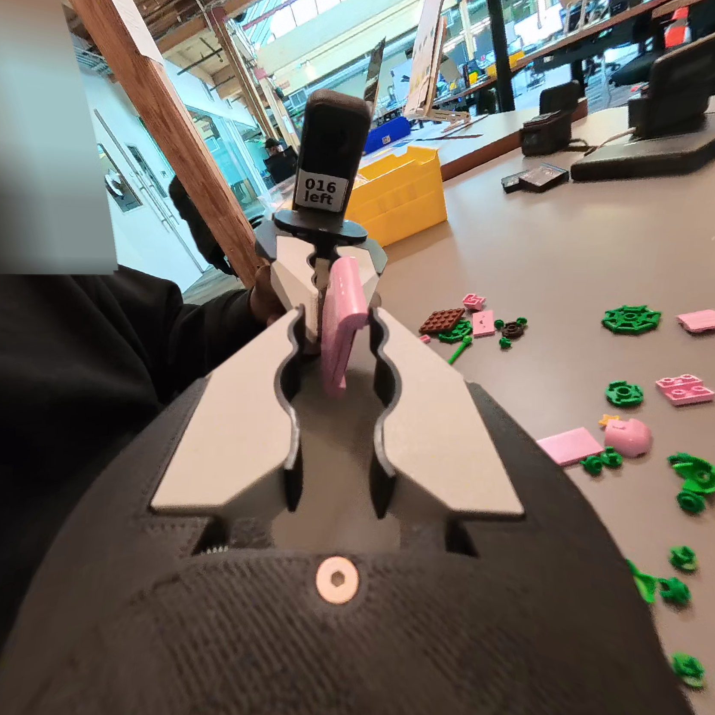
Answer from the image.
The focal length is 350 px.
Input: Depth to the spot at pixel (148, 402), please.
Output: ~31.2 cm
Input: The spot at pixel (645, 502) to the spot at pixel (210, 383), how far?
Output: ~18.2 cm
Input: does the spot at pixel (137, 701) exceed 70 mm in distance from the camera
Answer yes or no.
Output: No
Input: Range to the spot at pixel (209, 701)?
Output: ~4.1 cm
